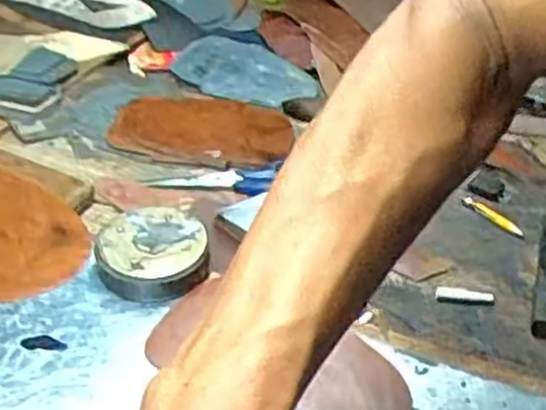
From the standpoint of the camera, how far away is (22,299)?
505 mm

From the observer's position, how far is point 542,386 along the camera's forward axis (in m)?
0.46

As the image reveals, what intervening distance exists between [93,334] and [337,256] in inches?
9.43

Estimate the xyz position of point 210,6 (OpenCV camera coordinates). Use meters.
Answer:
(-0.080, -0.252, 0.976)

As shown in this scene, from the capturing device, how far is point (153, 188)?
2.133 ft

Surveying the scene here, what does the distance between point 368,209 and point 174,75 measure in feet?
1.90

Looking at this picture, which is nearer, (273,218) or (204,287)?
(273,218)

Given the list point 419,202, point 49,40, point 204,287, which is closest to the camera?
point 419,202

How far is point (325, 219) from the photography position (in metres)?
0.31

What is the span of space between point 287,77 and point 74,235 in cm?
37.7

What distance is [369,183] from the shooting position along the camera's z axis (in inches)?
12.18

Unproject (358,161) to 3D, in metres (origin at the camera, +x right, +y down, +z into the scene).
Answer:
(0.035, -0.018, 0.313)

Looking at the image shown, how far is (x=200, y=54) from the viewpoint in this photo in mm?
876

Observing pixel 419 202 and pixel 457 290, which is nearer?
pixel 419 202

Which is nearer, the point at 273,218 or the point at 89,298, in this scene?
the point at 273,218

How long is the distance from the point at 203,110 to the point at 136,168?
0.11m

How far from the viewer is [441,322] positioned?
54.4cm

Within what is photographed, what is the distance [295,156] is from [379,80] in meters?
0.05

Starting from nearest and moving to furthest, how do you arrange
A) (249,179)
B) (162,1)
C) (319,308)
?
(319,308), (249,179), (162,1)

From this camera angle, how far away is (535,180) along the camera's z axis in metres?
0.72

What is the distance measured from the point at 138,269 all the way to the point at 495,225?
303 millimetres

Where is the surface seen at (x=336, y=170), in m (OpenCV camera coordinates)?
(0.026, -0.014, 0.313)

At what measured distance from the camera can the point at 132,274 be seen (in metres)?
0.50
